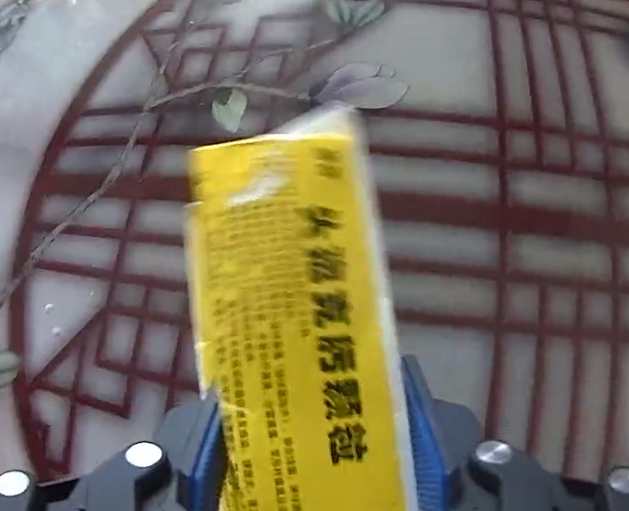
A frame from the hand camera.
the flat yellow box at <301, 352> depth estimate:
3.7 inches
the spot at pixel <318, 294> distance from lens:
3.8 inches
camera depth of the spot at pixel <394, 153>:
6.2 inches
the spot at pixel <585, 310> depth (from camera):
5.1 inches
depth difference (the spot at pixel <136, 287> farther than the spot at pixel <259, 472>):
2.8 inches
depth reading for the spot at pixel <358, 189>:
4.1 inches
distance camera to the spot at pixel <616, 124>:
5.8 inches
